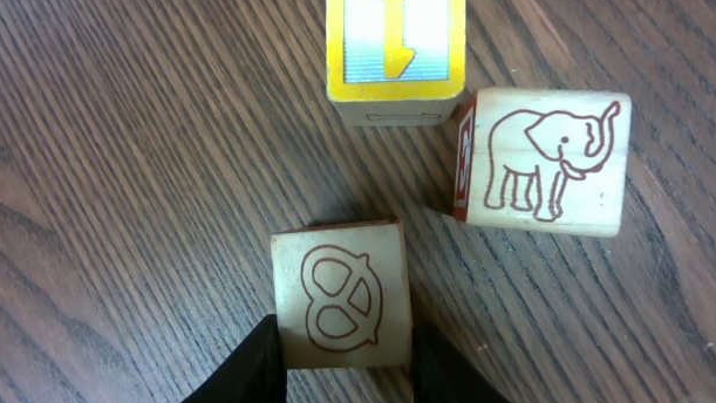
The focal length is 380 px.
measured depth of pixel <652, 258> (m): 0.10
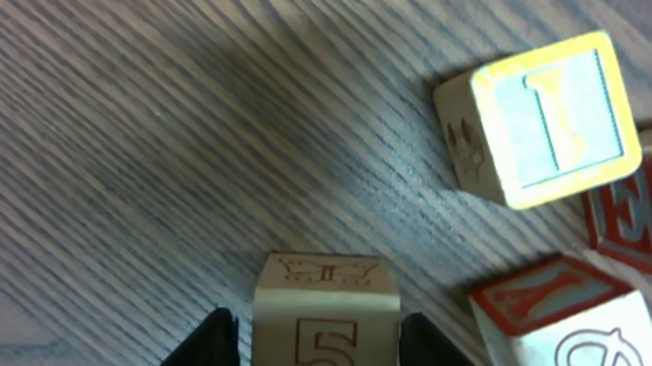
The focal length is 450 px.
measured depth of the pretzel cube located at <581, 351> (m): 0.09
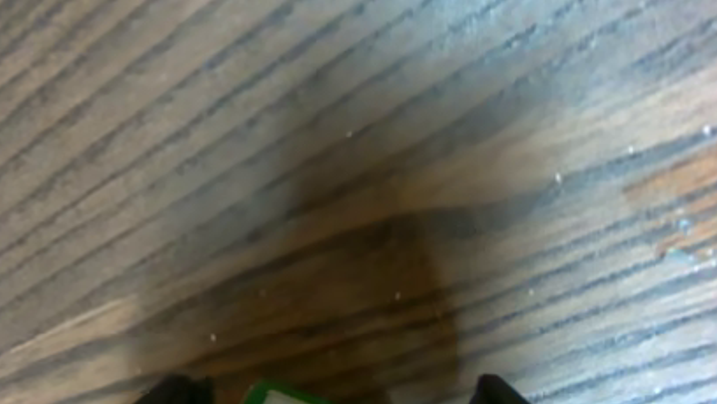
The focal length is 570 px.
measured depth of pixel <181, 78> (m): 0.10
